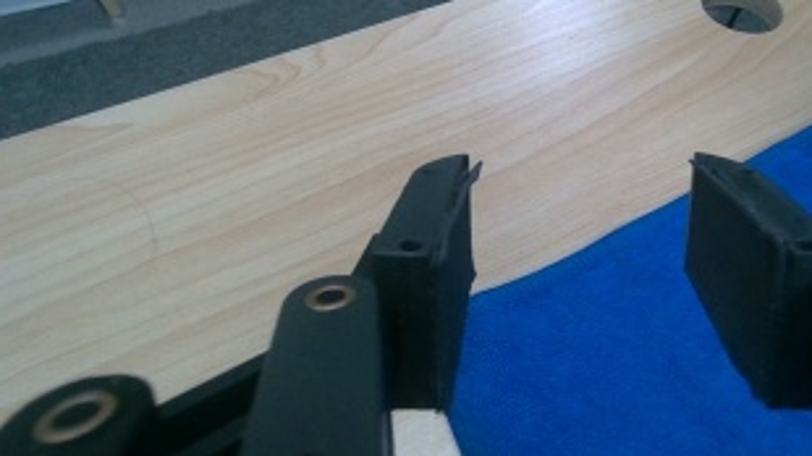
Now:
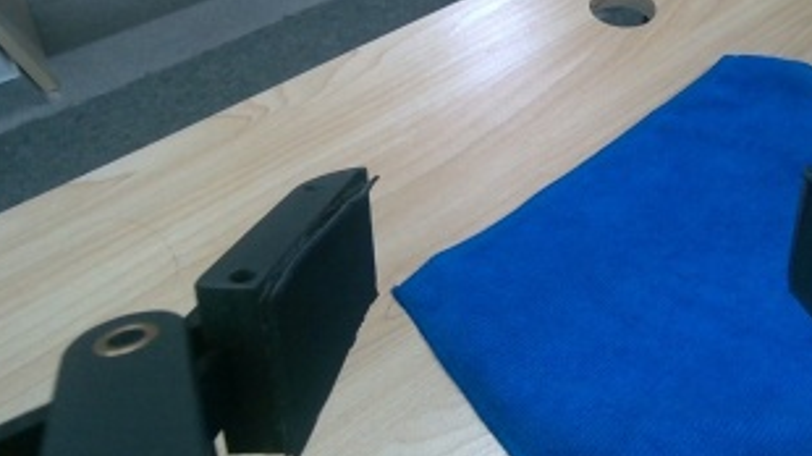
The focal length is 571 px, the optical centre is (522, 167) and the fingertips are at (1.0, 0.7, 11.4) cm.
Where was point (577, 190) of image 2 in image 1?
[667, 233]
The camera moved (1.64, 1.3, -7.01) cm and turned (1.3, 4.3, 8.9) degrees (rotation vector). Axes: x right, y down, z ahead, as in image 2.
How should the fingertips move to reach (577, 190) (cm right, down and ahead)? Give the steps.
Same point in image 1: (667, 233)
Lens distortion: small
Without the rotation = (667, 233) rotated by (-1.3, -4.3, -8.9) degrees = (632, 225)
Shift in x = 632 - 577 = 55 px
Pixels from centre = 632 - 522 = 110 px
Depth = (focal length × move right - pixels from centre × move ahead) / shift = (571 × 1.64 - 110 × (-7.01)) / 55 = (936.44 - (-771.1)) / 55 = 1707.54 / 55 = 31.0 cm
Right of the camera = (x - centre x) × depth / focal length = (577 - 522) × 31.0 / 571 = 3.0 cm
Down from the camera = (y - centre y) × depth / focal length = (190 - 167) × 31.0 / 571 = 1.2 cm
From the fingertips = (right, down, depth) - fingertips = (3.0, 1.2, 31.0) - (1.0, 0.7, 11.4) = (2.0, 0.5, 19.6) cm
Is that point where the fingertips would close? no
